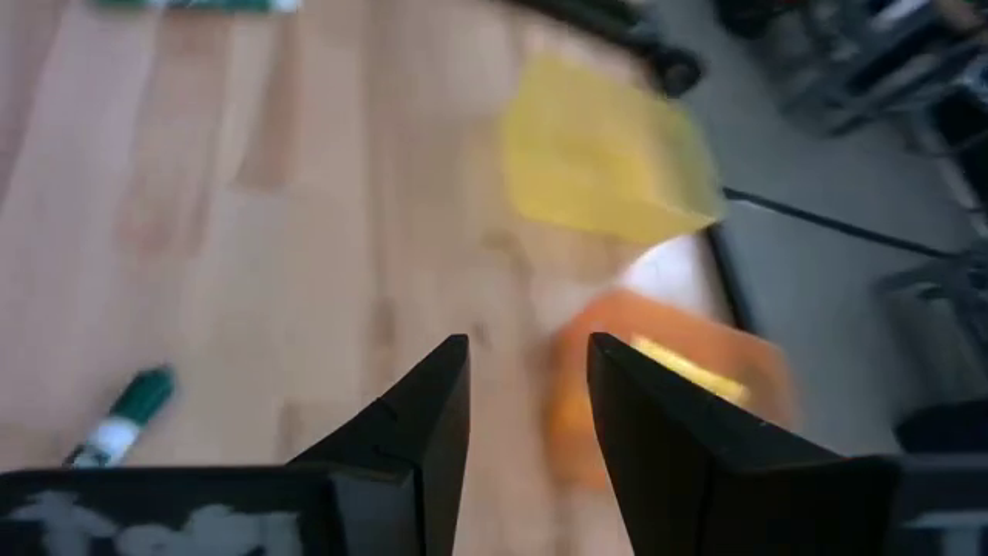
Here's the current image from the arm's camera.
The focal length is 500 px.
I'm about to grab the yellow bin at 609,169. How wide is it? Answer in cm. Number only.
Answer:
20.4
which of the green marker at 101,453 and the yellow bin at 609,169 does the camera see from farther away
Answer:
yellow bin
